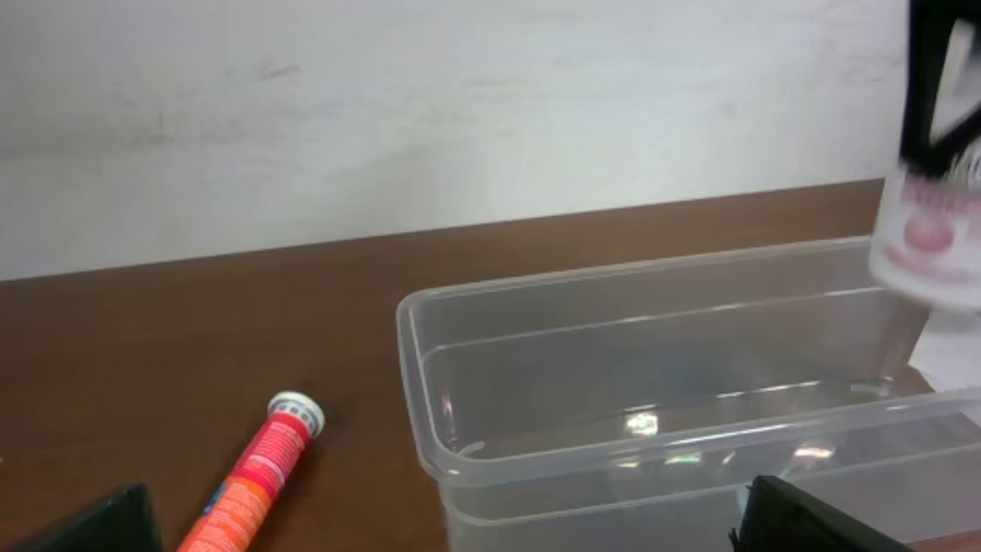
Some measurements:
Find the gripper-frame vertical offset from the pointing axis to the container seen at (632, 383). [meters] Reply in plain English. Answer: In the tool frame, the vertical correction needed to align with the container seen at (632, 383) is 0.132 m down.
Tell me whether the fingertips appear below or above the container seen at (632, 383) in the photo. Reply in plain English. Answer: In the photo, the fingertips are below the container seen at (632, 383).
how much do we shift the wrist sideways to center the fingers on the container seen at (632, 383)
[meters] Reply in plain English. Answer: Measured sideways from the fingers, the position of the container seen at (632, 383) is 0.106 m to the right.
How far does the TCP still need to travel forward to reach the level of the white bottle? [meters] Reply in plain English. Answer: The approach-axis offset between the TCP and the white bottle is 0.196 m.
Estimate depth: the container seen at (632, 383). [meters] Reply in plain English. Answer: The container seen at (632, 383) has a depth from the camera of 0.360 m.
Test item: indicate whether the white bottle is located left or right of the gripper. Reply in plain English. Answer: In the photo, the white bottle is found to the right of the gripper.
